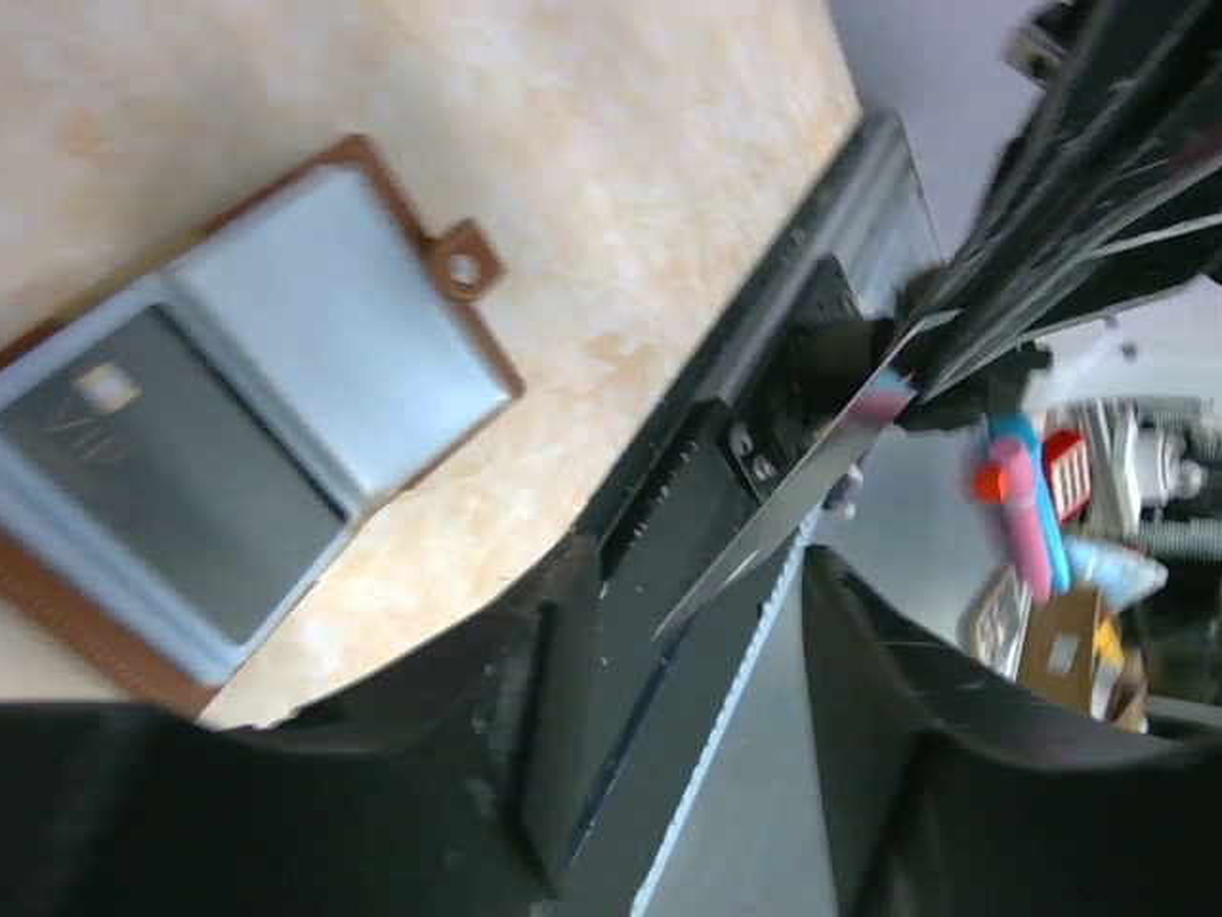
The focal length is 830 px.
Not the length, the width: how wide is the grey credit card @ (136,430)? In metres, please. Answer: 0.05 metres
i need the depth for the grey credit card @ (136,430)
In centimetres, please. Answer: 22 centimetres
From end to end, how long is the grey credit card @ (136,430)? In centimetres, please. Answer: 8 centimetres
